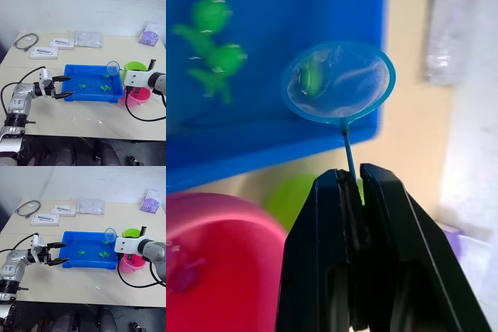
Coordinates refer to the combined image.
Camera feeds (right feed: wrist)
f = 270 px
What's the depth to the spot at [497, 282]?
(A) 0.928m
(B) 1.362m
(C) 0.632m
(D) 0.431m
(C)

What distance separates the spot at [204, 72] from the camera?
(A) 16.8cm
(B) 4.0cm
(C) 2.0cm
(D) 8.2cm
(A)

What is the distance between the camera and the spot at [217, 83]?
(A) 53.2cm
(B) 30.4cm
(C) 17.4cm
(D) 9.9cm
(C)

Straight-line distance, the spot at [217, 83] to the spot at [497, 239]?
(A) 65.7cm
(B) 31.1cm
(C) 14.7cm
(A)

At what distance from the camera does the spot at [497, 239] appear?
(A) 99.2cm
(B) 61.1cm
(B)

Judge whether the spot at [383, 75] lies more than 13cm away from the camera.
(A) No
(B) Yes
(B)

